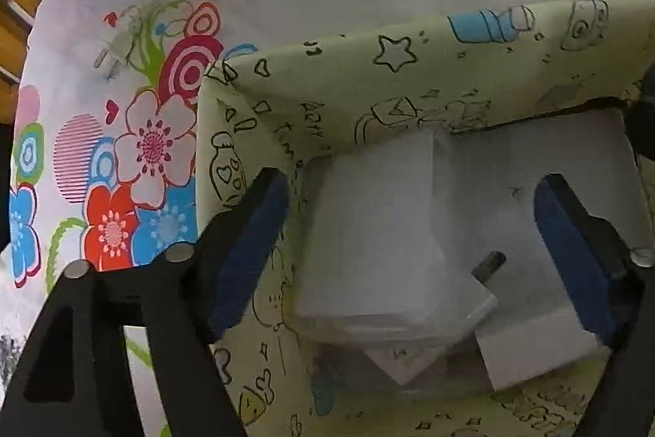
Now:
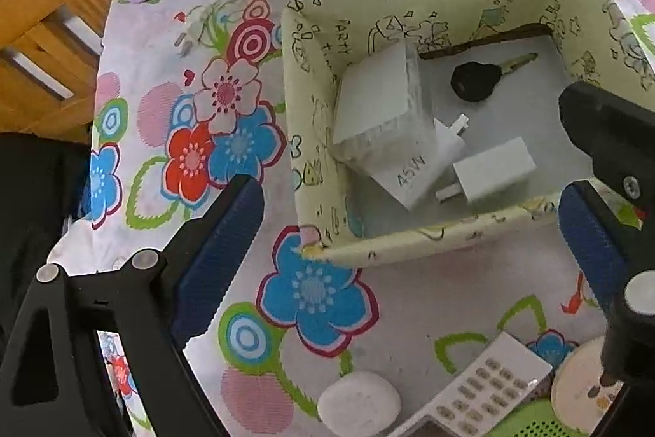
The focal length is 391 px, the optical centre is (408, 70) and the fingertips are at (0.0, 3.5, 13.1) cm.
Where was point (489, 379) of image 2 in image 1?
out of view
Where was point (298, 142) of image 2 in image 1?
[223, 361]
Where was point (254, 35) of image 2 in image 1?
[195, 61]
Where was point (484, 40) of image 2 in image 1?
[534, 117]
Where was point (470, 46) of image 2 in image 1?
[511, 123]
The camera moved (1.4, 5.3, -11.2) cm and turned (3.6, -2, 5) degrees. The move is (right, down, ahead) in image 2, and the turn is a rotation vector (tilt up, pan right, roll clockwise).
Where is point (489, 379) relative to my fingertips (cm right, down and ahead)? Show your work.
Same point in image 1: out of view, so can't triangulate
Estimated depth ~ 18.0 cm
Right of the camera ~ 5.0 cm
Down from the camera ~ 18.9 cm
Offset = (right, down, depth) - fingertips = (5.0, 18.9, 18.0) - (0.0, 3.5, 13.1) = (5.0, 15.4, 4.9) cm
If I closed now, would that point be between the fingertips? no
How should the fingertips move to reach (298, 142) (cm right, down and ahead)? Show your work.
Same point in image 1: (223, 361)
Lens distortion: too large to triangulate
Estimated depth ~ 18.7 cm
Right of the camera ~ -5.5 cm
Down from the camera ~ 3.5 cm
Offset = (right, down, depth) - fingertips = (-5.5, 3.5, 18.7) - (0.0, 3.5, 13.1) = (-5.5, 0.0, 5.6) cm
If I closed now, would that point be between the fingertips? no
